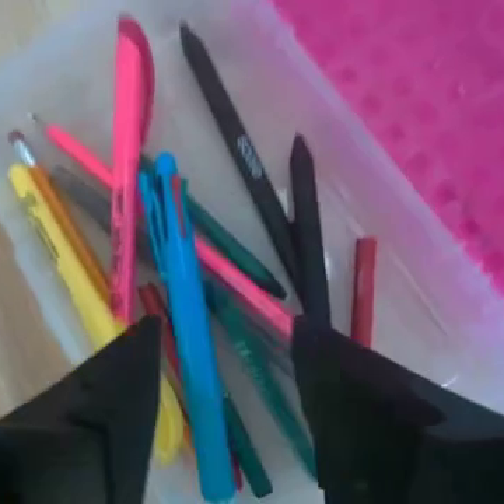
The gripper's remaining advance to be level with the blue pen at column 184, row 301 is 60 mm.
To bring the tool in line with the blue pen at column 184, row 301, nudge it left.
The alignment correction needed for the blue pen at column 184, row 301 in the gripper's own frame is 11 mm left and 21 mm down.
